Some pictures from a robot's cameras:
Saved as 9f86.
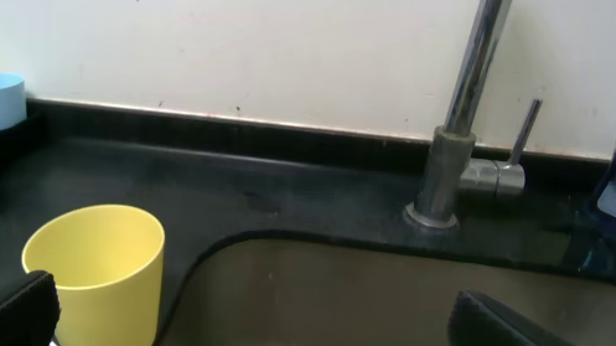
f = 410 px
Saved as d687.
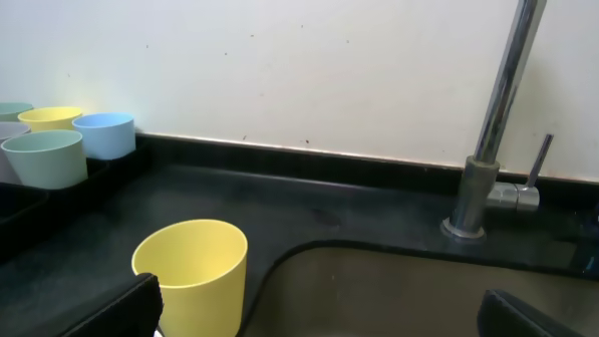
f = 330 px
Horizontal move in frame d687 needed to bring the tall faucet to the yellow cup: left.
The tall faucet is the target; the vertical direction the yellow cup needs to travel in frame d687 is up.
